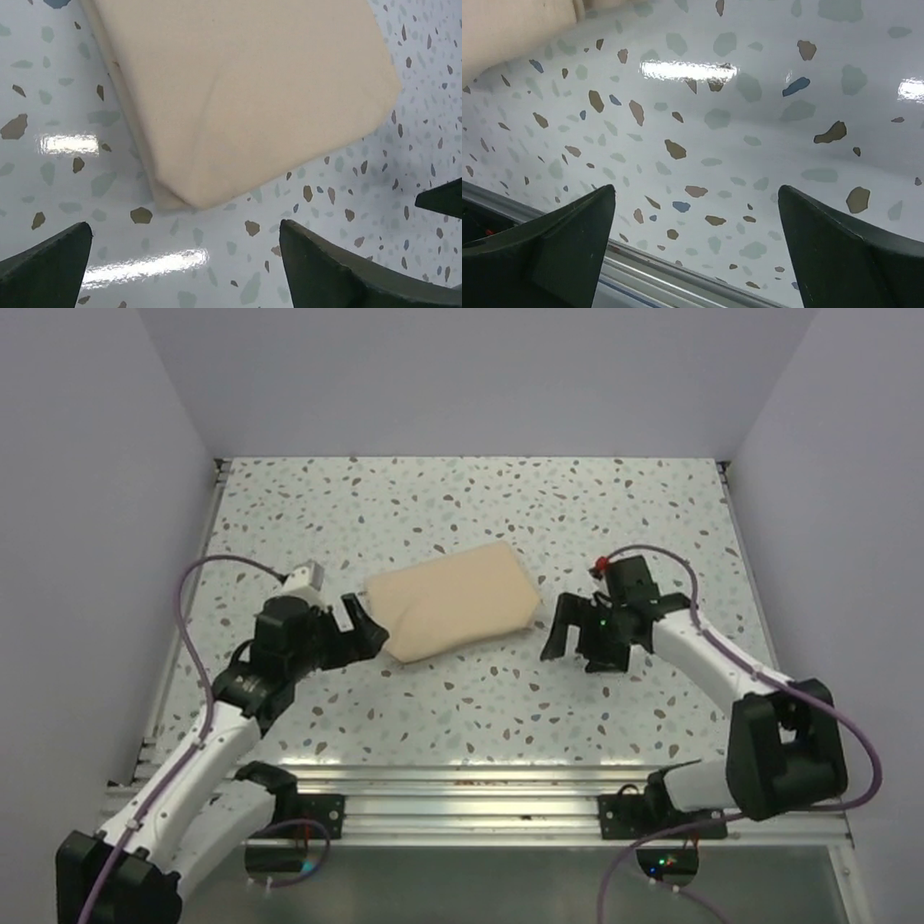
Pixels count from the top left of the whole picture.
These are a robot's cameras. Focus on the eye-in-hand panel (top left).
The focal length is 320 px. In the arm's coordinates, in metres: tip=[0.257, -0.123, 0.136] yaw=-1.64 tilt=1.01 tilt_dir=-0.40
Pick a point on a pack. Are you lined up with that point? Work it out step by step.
Pack: at (247, 80)
Going straight down, the gripper lands at: (118, 215)
Offset right in the picture ~ 0.085 m
Offset up in the picture ~ 0.109 m
Picture right, in the arm's axes = (cos(yaw), sin(yaw)) = (cos(-1.64), sin(-1.64)) = (-0.069, -0.998)
Picture up, in the arm's axes = (-sin(yaw), cos(yaw)) = (0.998, -0.069)
Move = offset right * picture right + offset up * picture up = 0.085 * (-0.069, -0.998) + 0.109 * (0.998, -0.069) = (0.103, -0.092) m
New position = tip + move = (0.257, -0.123) + (0.103, -0.092) = (0.360, -0.215) m
Length of the move = sqrt(0.103**2 + (-0.092)**2) = 0.138 m
Lined up (within 0.02 m)? 0.138 >= 0.02, so no
